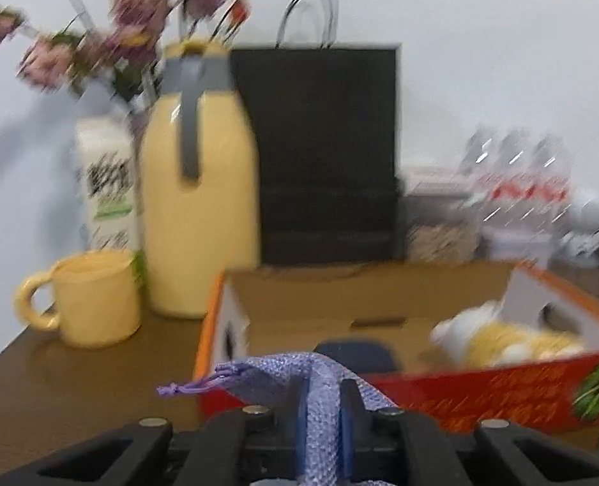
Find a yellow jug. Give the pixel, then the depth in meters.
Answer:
(200, 203), 0.502 meters

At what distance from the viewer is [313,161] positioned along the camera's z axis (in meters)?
0.643

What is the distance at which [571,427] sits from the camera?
0.296m

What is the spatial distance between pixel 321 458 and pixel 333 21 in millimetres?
715

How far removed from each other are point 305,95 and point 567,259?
0.527m

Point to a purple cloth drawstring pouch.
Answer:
(276, 372)

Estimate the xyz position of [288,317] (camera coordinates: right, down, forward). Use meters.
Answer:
(-0.011, 0.077, 0.492)

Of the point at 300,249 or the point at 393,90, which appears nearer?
the point at 393,90

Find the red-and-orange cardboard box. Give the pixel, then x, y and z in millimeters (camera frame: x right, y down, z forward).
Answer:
[519, 395], at (145, 99, 279)

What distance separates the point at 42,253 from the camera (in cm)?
78.1

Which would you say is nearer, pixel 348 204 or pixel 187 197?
pixel 187 197

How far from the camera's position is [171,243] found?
51.4 cm

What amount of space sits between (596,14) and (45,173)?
1032 mm

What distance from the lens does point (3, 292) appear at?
797 mm

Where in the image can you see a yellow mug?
(98, 305)

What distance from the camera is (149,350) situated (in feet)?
1.486

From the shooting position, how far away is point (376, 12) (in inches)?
27.31

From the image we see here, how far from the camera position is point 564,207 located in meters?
0.713

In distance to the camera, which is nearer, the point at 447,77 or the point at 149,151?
the point at 149,151

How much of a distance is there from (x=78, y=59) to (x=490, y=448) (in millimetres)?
653

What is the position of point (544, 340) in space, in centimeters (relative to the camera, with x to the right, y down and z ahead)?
(18.2, 7.1, 31.7)
